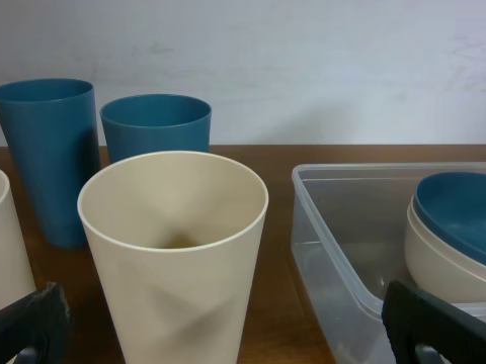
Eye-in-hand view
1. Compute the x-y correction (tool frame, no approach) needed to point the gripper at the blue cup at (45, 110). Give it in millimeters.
158 to the left, 5 up
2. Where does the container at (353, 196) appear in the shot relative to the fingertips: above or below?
above
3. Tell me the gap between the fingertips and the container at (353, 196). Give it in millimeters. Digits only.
297
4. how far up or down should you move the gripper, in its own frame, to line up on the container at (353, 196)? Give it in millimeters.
99 down
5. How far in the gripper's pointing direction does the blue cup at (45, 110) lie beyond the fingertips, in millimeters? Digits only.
207
